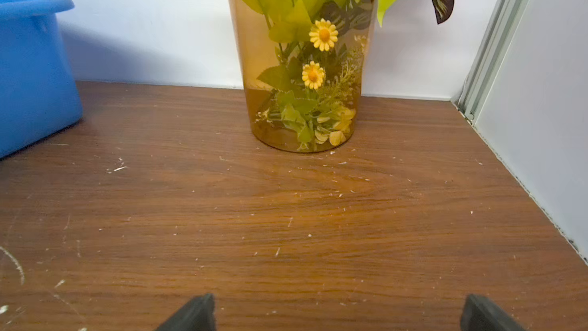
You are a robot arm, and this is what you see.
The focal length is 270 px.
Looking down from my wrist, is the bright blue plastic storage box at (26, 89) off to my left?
Yes
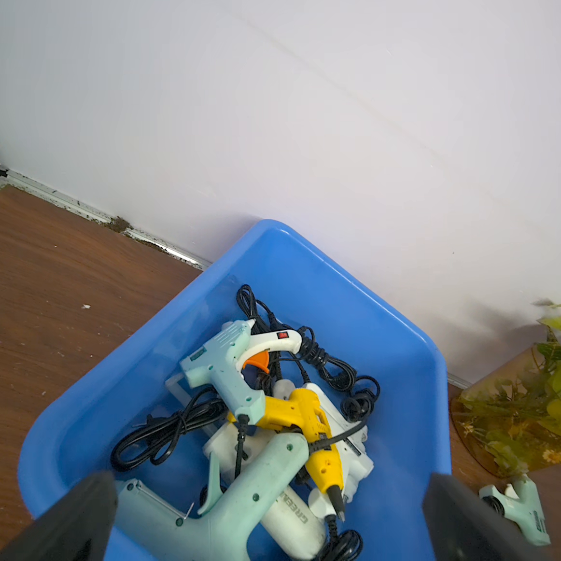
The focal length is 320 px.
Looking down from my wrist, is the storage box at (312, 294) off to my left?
No
